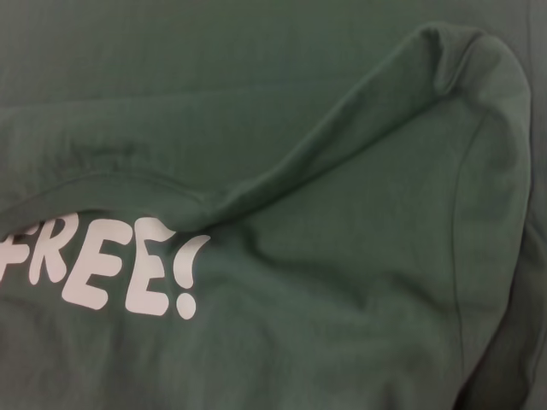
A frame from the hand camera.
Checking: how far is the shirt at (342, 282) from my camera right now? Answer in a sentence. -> From where the picture was taken, the shirt at (342, 282) is about 0.240 m away.
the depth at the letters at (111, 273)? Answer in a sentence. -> The letters at (111, 273) sits 0.302 m from the camera.
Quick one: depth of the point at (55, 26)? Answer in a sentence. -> The point at (55, 26) is at a depth of 0.422 m.
